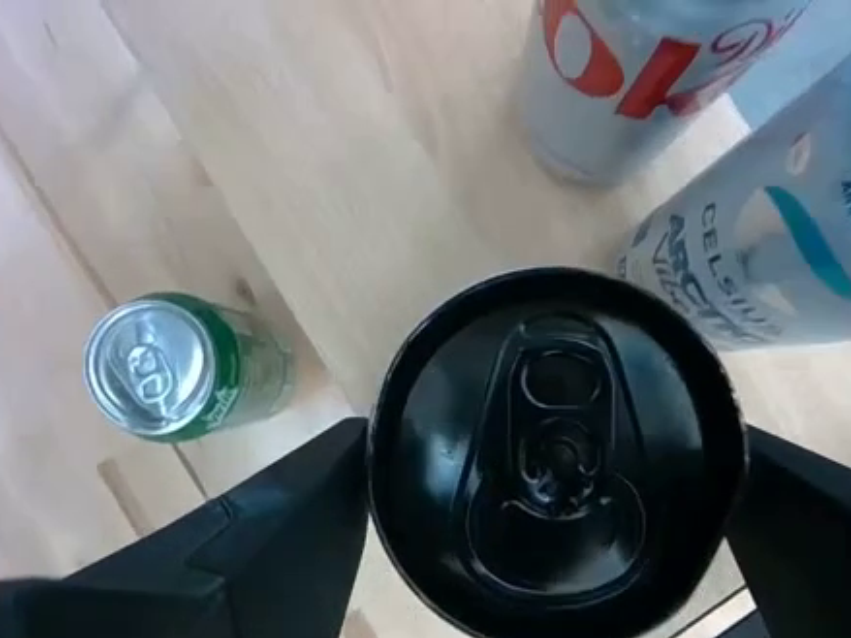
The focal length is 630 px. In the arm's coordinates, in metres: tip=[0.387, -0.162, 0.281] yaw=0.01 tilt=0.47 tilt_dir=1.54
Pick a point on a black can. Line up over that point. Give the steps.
Black can: at (547, 456)
Where the gripper would land: (555, 449)
Error right in the image ≈ -0.004 m
Error up in the image ≈ 0.000 m
Image right, in the arm's axes = (cos(yaw), sin(yaw)) = (cos(0.01), sin(0.01)) = (1.000, 0.010)
Image up, in the arm's axes = (-sin(yaw), cos(yaw)) = (-0.010, 1.000)
Move = error right · image right + error up · image up = -0.004 · (1.000, 0.010) + 0.000 · (-0.010, 1.000) = (-0.004, 0.000) m
Goal = tip + move = (0.387, -0.162) + (-0.004, 0.000) = (0.383, -0.162) m
Length of the move = √((-0.004)² + 0.000²) = 0.004 m
Already lined up (within 0.02 m)? 0.004 < 0.02, so yes
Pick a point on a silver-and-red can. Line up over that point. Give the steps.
Silver-and-red can: at (644, 78)
Where the gripper would land: (555, 449)
Error right in the image ≈ 0.028 m
Error up in the image ≈ 0.092 m
Image right, in the arm's axes = (cos(yaw), sin(yaw)) = (cos(0.01), sin(0.01)) = (1.000, 0.010)
Image up, in the arm's axes = (-sin(yaw), cos(yaw)) = (-0.010, 1.000)
Move = error right · image right + error up · image up = 0.028 · (1.000, 0.010) + 0.092 · (-0.010, 1.000) = (0.027, 0.092) m
Goal = tip + move = (0.387, -0.162) + (0.027, 0.092) = (0.414, -0.070) m
Length of the move = √(0.027² + 0.092²) = 0.096 m
Already lined up (within 0.02 m)? 0.096 ≥ 0.02, so no
